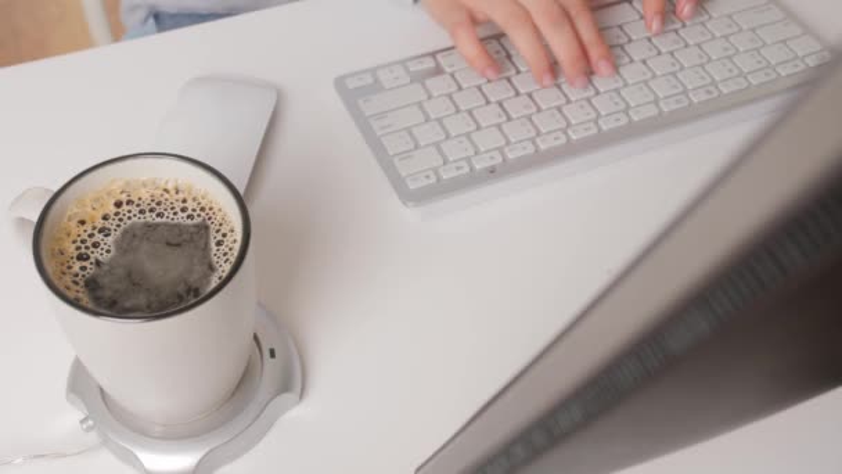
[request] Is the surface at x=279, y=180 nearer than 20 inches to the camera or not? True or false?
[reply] False.
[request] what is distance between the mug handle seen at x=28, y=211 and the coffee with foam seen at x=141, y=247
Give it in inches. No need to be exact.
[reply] 2
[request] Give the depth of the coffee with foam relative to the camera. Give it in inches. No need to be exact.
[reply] 21
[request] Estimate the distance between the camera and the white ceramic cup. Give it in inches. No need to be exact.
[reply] 20
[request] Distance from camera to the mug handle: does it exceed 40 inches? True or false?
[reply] False.
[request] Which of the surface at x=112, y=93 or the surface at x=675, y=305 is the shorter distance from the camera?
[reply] surface at x=675, y=305
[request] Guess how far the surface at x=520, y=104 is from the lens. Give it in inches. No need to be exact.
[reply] 28
